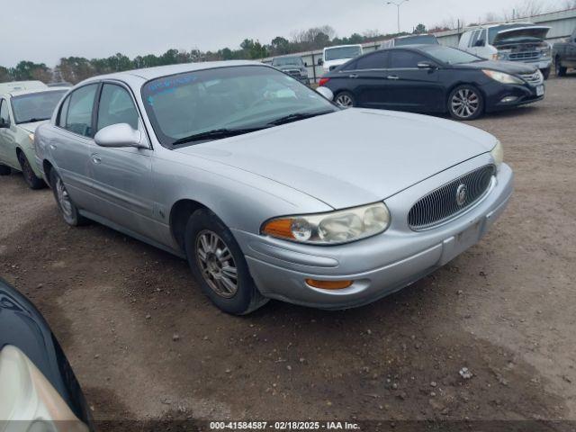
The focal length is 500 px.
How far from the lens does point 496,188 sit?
3348 mm

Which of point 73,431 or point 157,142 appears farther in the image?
point 157,142

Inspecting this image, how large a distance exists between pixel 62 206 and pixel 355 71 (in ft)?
23.1

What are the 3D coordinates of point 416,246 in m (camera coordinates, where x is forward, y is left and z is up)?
(2.66, -0.68, -0.16)

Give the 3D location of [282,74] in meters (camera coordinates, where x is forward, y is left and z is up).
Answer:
(4.51, 0.05, 1.28)

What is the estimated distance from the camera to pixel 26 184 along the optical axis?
26.9 feet

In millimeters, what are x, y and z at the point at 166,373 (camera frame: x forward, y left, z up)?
(2852, 695, -901)

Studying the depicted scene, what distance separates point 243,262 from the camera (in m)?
2.92

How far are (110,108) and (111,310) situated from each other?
1.69 m

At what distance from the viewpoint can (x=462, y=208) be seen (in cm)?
304

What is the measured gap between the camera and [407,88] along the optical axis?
9727 millimetres

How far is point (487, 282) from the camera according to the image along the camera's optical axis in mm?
3426

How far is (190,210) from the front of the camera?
3.30 meters

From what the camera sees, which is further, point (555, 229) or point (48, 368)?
point (555, 229)

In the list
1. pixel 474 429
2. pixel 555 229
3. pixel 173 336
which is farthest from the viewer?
pixel 555 229

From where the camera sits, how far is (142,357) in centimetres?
304

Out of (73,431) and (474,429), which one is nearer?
(73,431)

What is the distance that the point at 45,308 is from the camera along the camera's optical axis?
12.4 ft

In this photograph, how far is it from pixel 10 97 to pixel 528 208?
780 cm

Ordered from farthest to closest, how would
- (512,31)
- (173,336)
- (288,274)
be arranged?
(512,31) → (173,336) → (288,274)

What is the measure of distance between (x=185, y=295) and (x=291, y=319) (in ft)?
2.97

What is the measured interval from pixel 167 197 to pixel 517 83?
780 centimetres

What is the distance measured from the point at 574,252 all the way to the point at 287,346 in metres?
2.29
